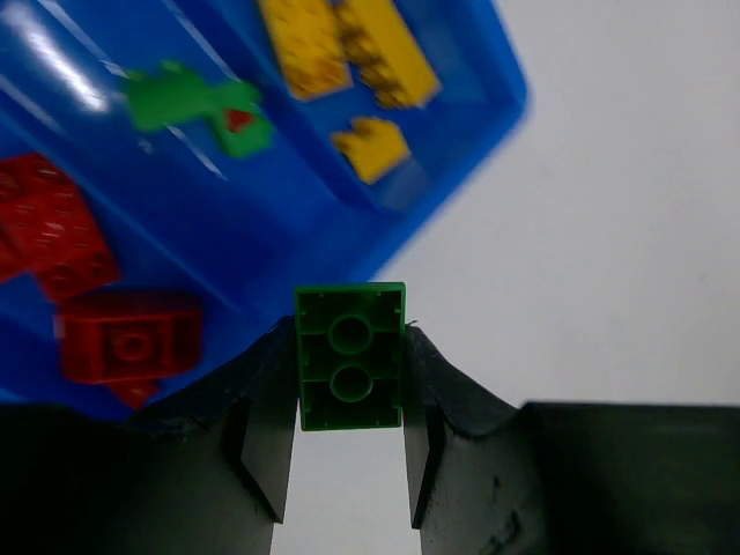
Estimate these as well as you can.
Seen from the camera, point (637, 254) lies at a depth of 438 millimetres.
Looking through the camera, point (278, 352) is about 113 millimetres away.
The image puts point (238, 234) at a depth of 252 millimetres.
